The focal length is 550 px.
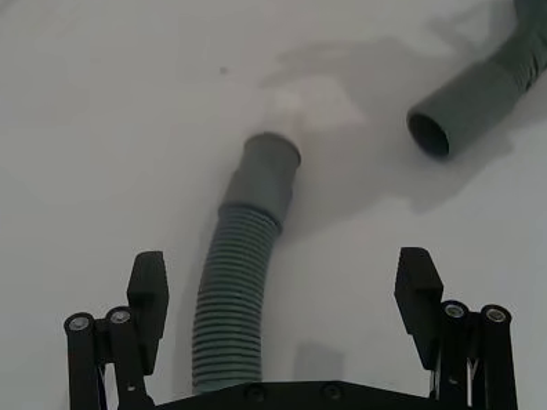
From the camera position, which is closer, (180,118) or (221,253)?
(221,253)

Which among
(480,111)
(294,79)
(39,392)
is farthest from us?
(294,79)

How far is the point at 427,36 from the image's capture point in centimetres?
31.0

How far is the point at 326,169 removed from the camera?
24.0cm

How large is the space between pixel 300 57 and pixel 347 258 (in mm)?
133

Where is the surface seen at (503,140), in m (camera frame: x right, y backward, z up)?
(0.107, -0.254, 0.030)

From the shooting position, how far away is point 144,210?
22.5cm

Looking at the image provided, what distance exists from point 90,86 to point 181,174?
0.273 ft

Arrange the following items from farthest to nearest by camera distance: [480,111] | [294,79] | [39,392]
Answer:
[294,79] → [480,111] → [39,392]

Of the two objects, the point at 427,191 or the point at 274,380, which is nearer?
the point at 274,380

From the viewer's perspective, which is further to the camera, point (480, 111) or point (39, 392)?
point (480, 111)

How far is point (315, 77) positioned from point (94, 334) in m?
0.20

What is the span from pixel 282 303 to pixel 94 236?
0.08 metres

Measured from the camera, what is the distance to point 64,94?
0.900ft

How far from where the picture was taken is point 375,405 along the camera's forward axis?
0.313 ft

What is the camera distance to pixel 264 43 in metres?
0.30

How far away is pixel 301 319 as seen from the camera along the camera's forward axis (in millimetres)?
192

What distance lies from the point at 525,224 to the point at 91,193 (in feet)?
0.59

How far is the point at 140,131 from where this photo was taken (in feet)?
0.84

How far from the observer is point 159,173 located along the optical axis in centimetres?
23.9

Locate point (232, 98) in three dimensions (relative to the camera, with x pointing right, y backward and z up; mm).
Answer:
(-20, -271, 53)

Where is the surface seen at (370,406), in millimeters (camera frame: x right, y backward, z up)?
(17, -95, -35)

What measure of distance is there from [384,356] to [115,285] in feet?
0.33
